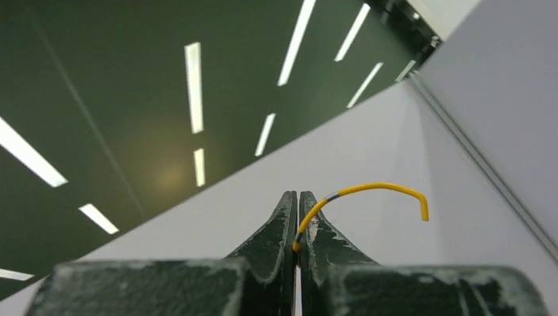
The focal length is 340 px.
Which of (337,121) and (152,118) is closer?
(337,121)

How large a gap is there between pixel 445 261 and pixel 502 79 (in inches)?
18.10

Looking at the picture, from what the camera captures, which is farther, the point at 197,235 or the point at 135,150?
the point at 135,150

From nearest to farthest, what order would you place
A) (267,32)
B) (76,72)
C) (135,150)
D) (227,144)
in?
(76,72), (267,32), (135,150), (227,144)

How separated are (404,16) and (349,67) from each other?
0.590 metres

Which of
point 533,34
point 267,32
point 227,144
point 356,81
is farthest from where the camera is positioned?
point 356,81

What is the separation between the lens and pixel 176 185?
8.968 feet

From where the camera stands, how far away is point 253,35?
2011mm

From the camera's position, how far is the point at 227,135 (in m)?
2.615

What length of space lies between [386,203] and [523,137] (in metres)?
0.374

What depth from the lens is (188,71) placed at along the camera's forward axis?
6.352ft

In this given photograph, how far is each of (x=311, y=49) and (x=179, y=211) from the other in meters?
1.941

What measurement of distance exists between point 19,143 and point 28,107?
221 mm

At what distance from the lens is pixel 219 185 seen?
767mm

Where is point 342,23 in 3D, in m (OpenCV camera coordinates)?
(0.456, -0.956, 2.382)

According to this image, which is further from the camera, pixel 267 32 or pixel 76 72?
pixel 267 32

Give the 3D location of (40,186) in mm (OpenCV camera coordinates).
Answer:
(-1337, 161, 2000)

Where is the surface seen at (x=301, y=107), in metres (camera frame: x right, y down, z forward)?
(0.191, -0.430, 2.876)

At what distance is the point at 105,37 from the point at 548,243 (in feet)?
5.949

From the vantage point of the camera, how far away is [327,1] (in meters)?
2.139

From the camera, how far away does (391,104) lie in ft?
3.045

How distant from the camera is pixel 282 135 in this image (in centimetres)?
309.0

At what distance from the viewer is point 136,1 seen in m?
1.509
